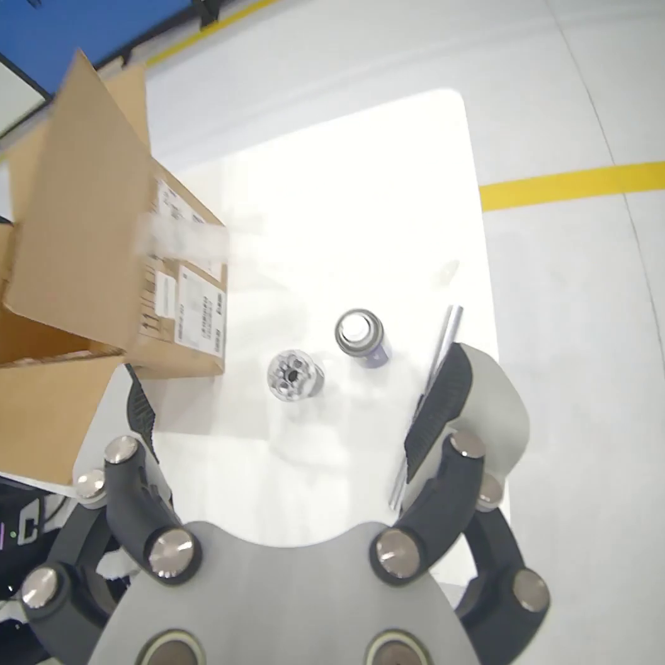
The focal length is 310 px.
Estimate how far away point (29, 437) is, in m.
0.286
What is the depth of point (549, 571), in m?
0.675
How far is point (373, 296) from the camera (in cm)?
37.4
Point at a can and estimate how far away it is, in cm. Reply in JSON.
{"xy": [360, 335], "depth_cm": 26.5}
